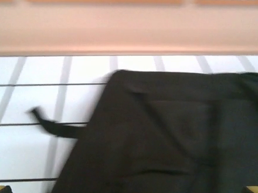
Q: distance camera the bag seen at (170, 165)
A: 24.1 cm
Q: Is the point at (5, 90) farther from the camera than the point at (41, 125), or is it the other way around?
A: The point at (5, 90)
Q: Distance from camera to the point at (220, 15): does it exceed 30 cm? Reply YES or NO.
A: YES
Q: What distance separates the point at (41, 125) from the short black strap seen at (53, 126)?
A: 2.2 cm
